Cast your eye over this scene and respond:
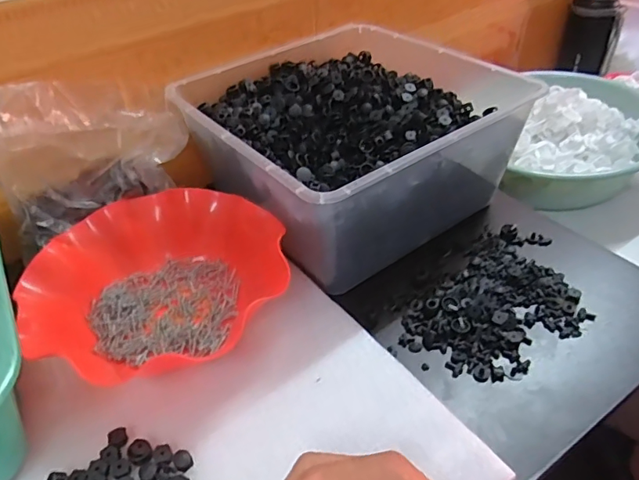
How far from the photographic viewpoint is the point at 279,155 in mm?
527

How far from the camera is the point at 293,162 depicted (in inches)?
20.42

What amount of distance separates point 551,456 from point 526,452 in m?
0.02

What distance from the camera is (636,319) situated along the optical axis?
44.4 centimetres

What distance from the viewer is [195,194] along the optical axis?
52.6cm

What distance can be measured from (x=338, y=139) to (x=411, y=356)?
0.820ft

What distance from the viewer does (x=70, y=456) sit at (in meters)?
0.37

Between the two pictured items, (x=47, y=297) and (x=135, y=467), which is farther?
(x=47, y=297)

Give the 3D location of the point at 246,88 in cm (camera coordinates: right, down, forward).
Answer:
(-8.8, -18.1, 60.3)

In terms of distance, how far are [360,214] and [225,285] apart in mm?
157

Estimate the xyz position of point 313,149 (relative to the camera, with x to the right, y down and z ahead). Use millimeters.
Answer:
(-6, -98, 544)

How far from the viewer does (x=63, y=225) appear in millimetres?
494

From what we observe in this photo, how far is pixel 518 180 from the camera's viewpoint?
69.5cm

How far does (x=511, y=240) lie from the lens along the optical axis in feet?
1.78

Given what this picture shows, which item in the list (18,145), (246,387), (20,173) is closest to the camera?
(246,387)

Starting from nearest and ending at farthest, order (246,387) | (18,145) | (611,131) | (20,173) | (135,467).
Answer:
1. (135,467)
2. (246,387)
3. (18,145)
4. (20,173)
5. (611,131)

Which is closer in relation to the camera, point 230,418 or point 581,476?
point 230,418

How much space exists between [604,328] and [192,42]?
514 mm

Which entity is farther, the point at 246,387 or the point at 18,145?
the point at 18,145

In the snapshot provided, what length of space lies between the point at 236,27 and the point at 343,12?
0.512ft

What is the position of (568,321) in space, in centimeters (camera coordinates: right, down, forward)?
(22.6, 7.4, 45.5)

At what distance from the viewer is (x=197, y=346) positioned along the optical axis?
435 mm

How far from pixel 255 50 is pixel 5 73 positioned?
27.0 centimetres
